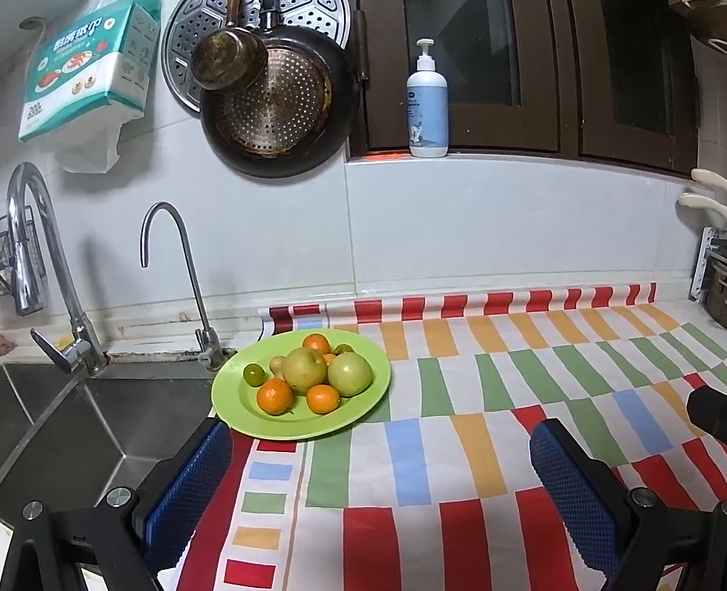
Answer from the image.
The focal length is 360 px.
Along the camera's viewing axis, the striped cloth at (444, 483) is 28.2 centimetres out.
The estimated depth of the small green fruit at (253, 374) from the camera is 42.4 centimetres.
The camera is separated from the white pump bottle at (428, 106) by 46.8 centimetres.
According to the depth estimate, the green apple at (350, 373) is 38.7 centimetres from the camera.
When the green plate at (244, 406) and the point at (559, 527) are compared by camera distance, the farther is the green plate at (244, 406).
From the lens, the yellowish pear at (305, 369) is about 38.0 centimetres away.
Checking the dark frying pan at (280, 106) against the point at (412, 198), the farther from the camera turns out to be the point at (412, 198).
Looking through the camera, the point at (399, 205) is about 52.4 centimetres away.
